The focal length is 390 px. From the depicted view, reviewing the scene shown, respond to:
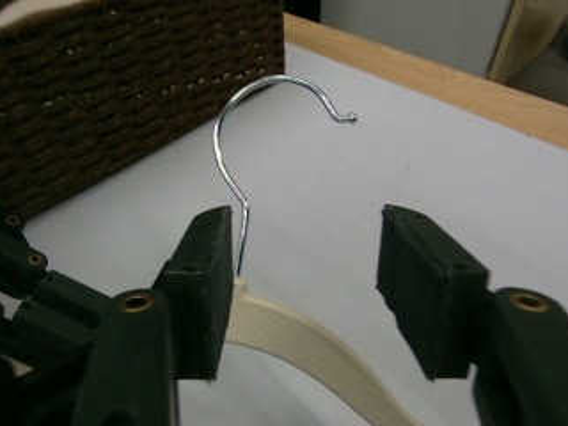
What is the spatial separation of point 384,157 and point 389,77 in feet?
0.518

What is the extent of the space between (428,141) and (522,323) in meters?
0.276

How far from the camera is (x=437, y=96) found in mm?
390

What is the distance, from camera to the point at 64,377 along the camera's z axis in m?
0.062

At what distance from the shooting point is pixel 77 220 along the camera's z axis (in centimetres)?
27.9

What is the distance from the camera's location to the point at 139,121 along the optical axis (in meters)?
0.299

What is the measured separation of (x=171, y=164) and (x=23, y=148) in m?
0.103

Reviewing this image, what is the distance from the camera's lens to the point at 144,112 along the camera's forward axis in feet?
0.978

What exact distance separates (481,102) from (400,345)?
28.3 cm

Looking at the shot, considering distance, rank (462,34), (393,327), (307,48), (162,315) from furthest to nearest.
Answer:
(462,34)
(307,48)
(393,327)
(162,315)

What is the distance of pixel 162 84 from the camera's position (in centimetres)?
29.7

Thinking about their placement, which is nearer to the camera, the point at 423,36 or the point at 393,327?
the point at 393,327

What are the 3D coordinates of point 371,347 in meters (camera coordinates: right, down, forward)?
(0.046, 0.070, 0.204)

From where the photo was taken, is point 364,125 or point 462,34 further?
point 462,34

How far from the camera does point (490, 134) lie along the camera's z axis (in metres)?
0.315

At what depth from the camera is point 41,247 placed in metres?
0.264

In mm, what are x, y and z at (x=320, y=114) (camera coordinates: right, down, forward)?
(33, -89, 350)

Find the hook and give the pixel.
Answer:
(236,98)
